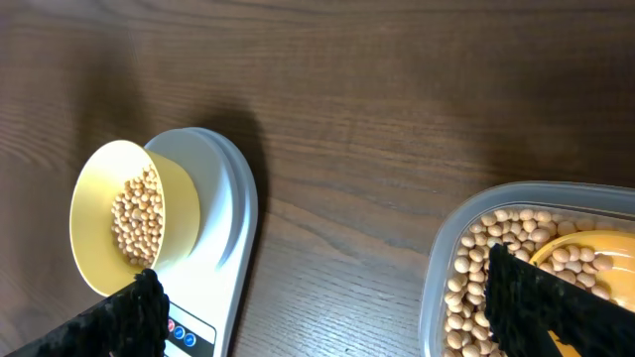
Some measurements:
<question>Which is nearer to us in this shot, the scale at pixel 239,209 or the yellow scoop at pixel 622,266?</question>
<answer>The yellow scoop</answer>
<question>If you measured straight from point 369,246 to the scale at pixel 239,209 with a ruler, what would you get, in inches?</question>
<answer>4.2 inches</answer>
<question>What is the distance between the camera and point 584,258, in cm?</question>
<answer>14.2 centimeters</answer>
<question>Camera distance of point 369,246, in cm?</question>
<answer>24.3 centimeters</answer>
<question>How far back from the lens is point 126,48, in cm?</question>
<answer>39.1 centimeters</answer>
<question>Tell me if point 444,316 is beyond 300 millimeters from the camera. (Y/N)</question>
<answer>N</answer>
